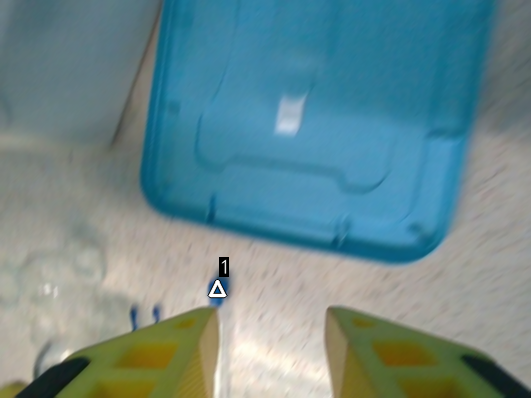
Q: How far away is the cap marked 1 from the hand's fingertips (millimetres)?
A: 180 mm.
